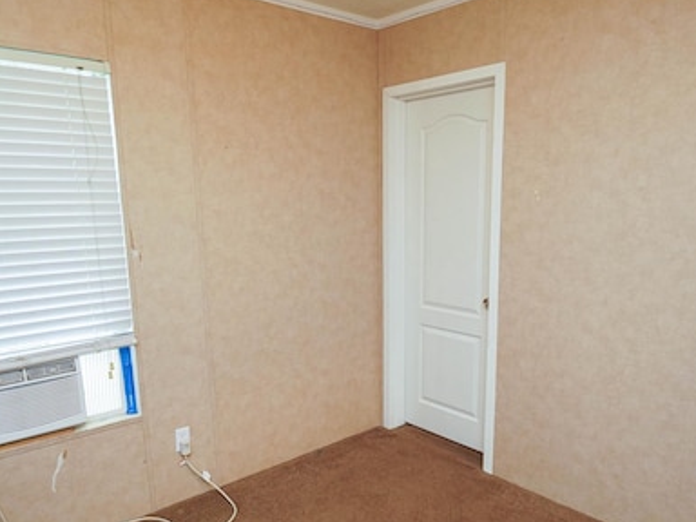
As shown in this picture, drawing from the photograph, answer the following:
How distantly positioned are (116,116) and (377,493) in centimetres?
217

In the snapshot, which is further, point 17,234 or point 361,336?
point 361,336

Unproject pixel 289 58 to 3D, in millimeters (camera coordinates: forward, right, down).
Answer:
(2965, -300, -1045)

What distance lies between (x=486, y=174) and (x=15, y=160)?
2.17 metres

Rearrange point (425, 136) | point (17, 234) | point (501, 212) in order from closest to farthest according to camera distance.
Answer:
point (17, 234)
point (501, 212)
point (425, 136)

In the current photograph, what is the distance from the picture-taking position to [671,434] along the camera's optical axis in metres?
2.14

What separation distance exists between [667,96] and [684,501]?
1.64 m

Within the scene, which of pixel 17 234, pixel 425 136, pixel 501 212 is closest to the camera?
pixel 17 234

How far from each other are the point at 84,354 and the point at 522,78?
7.71ft

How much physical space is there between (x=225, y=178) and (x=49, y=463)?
150 cm

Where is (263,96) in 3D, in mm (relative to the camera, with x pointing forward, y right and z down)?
(2883, -422, -826)

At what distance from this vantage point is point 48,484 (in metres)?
2.34

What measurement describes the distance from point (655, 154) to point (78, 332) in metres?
2.52

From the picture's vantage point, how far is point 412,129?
333 centimetres

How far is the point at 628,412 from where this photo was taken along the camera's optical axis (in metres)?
2.28

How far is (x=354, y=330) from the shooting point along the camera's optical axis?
3391 mm

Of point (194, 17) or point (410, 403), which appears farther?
point (410, 403)

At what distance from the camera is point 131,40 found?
8.07 feet

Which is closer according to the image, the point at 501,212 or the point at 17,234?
the point at 17,234

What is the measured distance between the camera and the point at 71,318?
239cm

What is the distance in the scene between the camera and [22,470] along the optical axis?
2275 mm

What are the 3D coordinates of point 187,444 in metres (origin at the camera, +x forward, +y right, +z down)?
(2.71, -0.80, 0.93)

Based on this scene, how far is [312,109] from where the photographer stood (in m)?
3.08
